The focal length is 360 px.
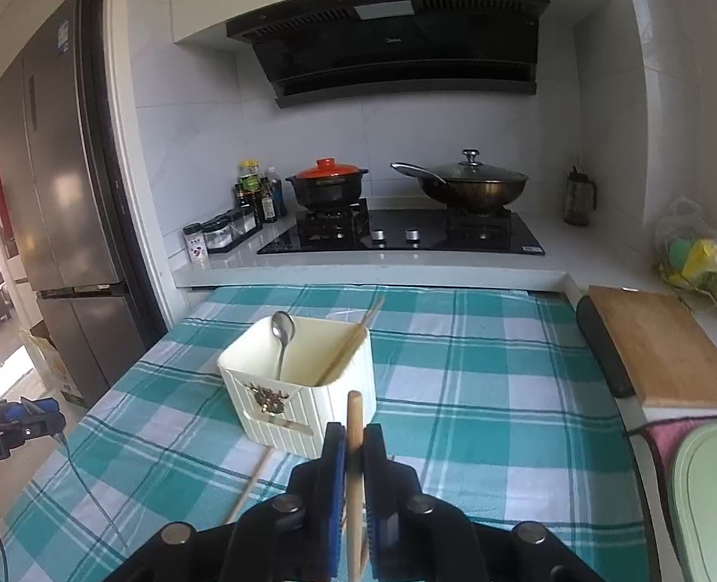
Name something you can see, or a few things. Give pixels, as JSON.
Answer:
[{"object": "chopstick", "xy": [354, 487]}]

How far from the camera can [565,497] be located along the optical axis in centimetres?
30.1

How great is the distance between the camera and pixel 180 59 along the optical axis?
2.870 ft

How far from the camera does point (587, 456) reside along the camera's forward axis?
1.120 ft

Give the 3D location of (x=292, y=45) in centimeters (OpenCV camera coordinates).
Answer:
(-20.3, -79.8, 94.4)

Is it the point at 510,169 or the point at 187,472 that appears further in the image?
the point at 510,169

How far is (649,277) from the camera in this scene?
0.64m

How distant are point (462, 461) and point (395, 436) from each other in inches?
3.68

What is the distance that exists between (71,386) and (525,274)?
2.23 m

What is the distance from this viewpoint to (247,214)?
117.6 cm

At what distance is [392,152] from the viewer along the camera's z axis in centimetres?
122.8

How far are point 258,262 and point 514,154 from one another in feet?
3.03

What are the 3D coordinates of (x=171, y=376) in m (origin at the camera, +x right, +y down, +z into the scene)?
(-0.345, 0.149, 0.584)

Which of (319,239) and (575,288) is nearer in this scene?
(575,288)

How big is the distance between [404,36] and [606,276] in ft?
2.86

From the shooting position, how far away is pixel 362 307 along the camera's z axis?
2.426 feet

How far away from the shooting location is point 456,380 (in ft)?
1.67

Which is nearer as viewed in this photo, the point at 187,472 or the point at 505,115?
the point at 187,472
